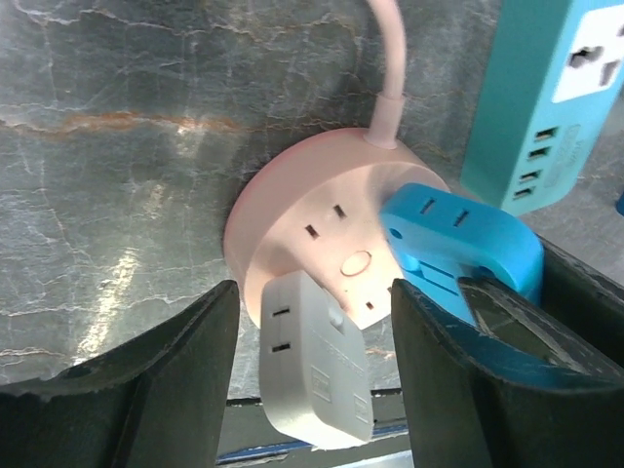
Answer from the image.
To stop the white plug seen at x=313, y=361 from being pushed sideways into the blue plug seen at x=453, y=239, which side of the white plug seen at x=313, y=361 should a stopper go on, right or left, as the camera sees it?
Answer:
right
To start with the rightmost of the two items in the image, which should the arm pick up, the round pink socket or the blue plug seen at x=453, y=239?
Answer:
the blue plug
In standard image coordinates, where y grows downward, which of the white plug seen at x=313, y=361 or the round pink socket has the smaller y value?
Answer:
the round pink socket
